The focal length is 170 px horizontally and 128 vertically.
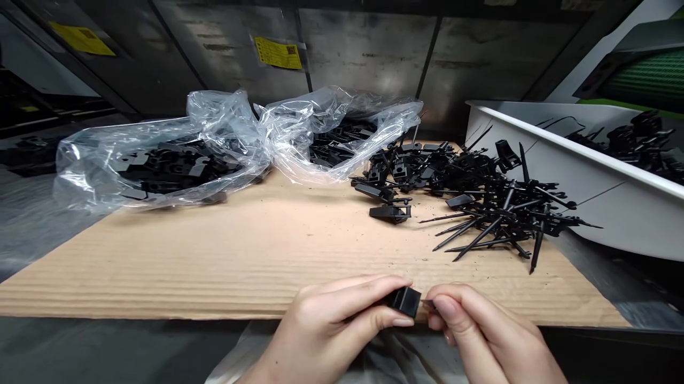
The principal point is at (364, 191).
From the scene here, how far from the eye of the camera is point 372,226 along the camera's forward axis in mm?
216

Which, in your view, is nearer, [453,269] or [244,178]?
[453,269]

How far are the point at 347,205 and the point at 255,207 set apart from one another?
0.127m

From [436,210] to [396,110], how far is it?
0.223 metres

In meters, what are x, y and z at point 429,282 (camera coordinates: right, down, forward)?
(0.063, 0.118, 0.166)

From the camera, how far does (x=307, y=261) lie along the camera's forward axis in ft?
0.579

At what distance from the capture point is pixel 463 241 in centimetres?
20.5

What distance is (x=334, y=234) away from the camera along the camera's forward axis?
0.206 metres

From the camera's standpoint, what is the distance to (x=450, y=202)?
0.775 feet

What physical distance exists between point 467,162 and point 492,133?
176mm

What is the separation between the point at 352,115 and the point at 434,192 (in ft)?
1.045

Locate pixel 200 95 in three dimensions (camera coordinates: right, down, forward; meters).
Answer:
(-0.262, -0.202, 0.269)

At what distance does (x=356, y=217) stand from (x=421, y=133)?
0.465 meters

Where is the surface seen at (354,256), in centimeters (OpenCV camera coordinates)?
(-1.2, 9.3, 18.4)

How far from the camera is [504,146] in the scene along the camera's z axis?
235mm

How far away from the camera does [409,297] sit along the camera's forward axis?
118 mm

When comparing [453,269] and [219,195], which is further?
[219,195]

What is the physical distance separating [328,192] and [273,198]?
0.080 m

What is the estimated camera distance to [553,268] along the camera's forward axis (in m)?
0.186

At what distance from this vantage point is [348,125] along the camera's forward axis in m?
0.389
